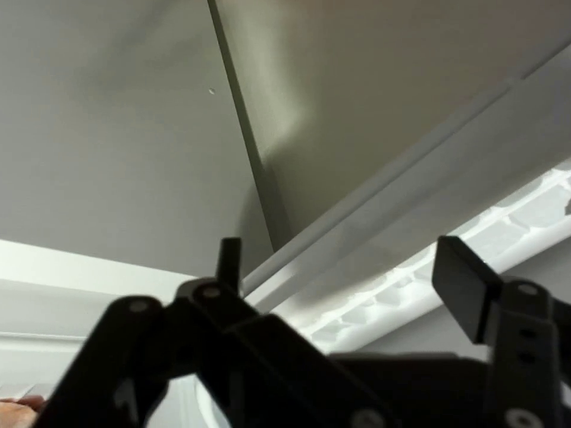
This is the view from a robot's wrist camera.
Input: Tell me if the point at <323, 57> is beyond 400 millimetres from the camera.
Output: Yes.
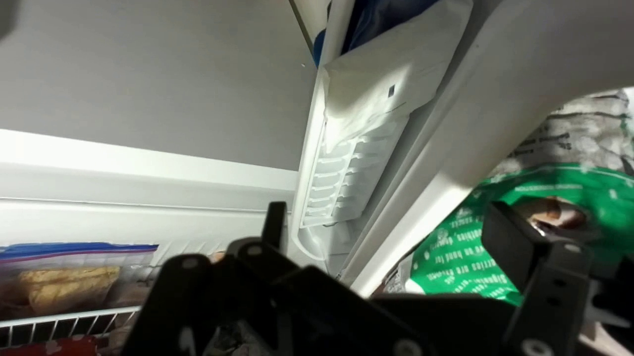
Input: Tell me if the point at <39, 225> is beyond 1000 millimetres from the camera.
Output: No.
